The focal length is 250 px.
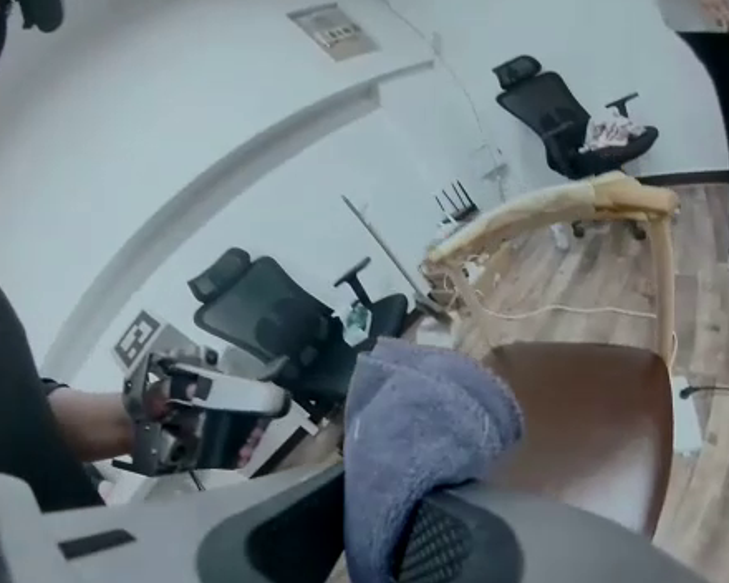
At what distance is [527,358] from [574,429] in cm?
17.9

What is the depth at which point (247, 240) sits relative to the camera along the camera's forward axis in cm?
131.9

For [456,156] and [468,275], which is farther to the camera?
[456,156]

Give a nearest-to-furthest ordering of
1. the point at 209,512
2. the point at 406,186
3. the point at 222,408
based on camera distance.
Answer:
1. the point at 209,512
2. the point at 222,408
3. the point at 406,186

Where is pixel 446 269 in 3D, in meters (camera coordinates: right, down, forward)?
(0.155, -0.046, 0.472)

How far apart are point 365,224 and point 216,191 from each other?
831 mm

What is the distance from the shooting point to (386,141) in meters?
1.653

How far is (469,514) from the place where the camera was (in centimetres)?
4.9

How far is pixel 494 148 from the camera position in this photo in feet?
6.145

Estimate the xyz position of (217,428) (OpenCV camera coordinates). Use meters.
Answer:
(-0.132, 0.115, 0.182)

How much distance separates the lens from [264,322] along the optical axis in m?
1.154

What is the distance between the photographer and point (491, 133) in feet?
5.829

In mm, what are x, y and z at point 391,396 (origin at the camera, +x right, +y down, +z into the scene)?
(9, 35, 78)

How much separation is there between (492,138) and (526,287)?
1.326m

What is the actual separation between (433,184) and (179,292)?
5.779ft

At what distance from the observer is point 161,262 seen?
1.145m

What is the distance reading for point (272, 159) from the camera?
137.3cm

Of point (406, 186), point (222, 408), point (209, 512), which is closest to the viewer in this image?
point (209, 512)

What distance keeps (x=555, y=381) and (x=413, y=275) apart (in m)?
1.406

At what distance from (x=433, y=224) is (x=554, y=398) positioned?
1.627 metres

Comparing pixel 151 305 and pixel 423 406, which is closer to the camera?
pixel 423 406

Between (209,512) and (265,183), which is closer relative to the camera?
(209,512)

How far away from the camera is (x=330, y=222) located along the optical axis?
1.504 meters
